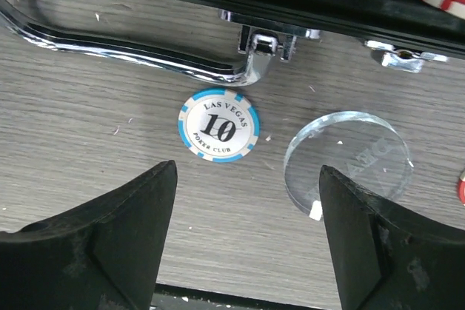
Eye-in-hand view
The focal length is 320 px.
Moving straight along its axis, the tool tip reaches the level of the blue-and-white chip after 23 millimeters.
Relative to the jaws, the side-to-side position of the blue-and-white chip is 13 millimeters to the left.
